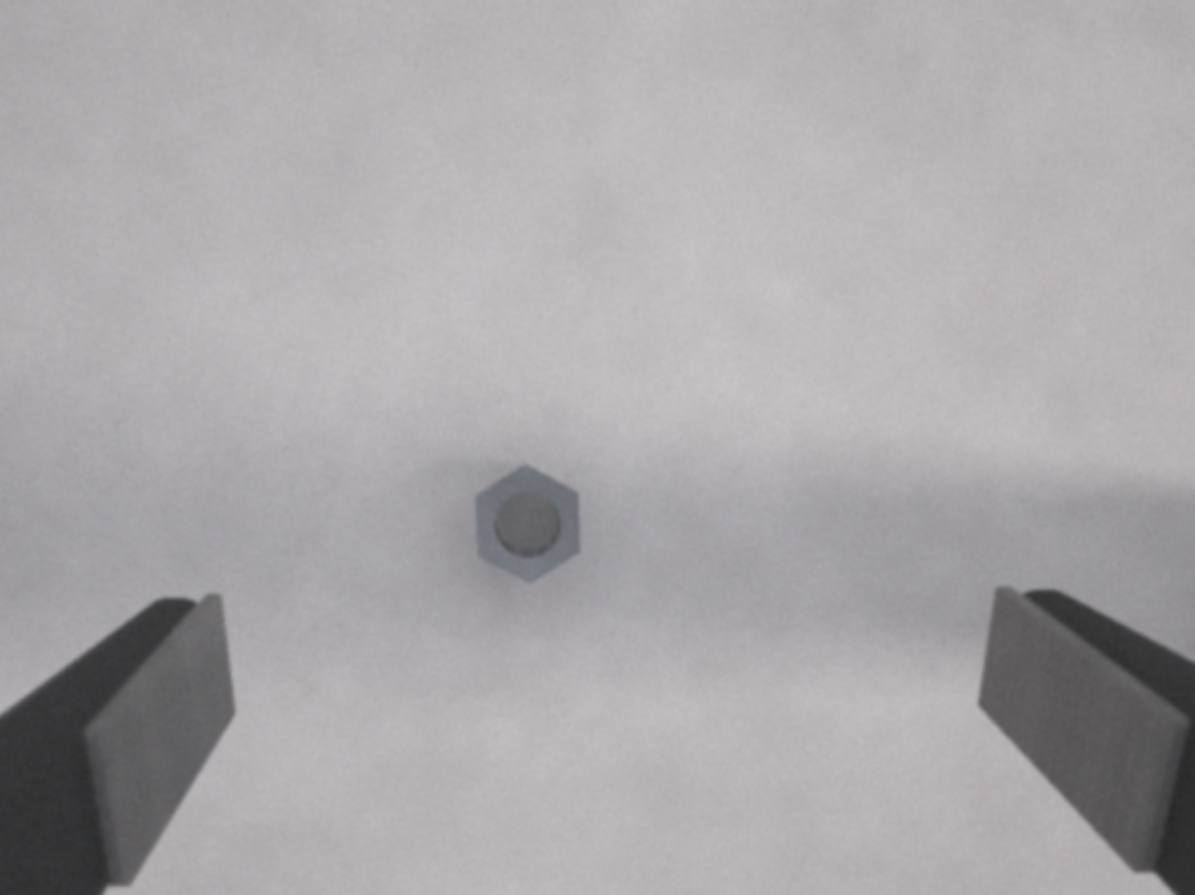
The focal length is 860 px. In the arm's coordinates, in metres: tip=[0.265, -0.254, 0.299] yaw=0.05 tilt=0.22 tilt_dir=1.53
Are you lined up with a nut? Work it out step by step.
Nut: pixel (542, 554)
Spot straight below the gripper: (545, 503)
Error right in the image ≈ -0.002 m
Error up in the image ≈ -0.018 m
Image right, in the arm's axes = (cos(yaw), sin(yaw)) = (cos(0.05), sin(0.05)) = (0.999, 0.050)
Image up, in the arm's axes = (-sin(yaw), cos(yaw)) = (-0.050, 0.999)
Move = error right · image right + error up · image up = -0.002 · (0.999, 0.050) + (-0.018) · (-0.050, 0.999) = (-0.001, -0.018) m
Goal = tip + move = (0.265, -0.254) + (-0.001, -0.018) = (0.264, -0.272) m
Length of the move = √((-0.001)² + (-0.018)²) = 0.018 m
Lined up (within 0.02 m)? 0.018 < 0.02, so yes
